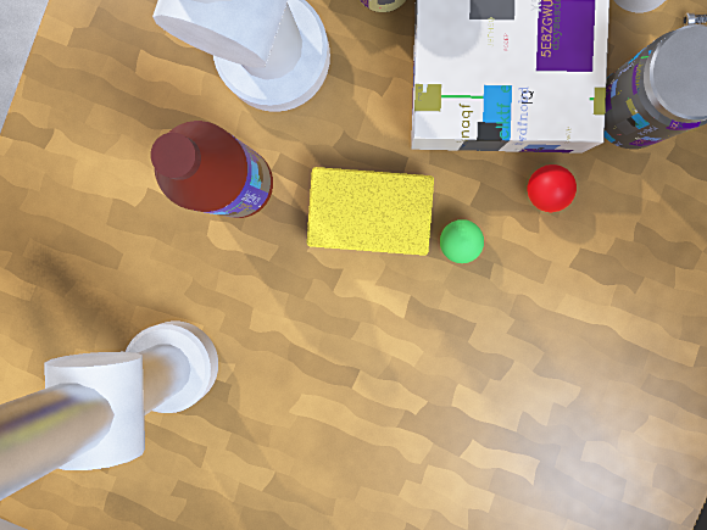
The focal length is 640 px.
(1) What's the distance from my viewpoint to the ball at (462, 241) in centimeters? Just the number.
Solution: 55.9
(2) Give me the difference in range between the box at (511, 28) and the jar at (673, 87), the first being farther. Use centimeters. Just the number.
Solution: 7.0
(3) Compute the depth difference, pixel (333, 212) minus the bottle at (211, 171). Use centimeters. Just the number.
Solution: 11.7
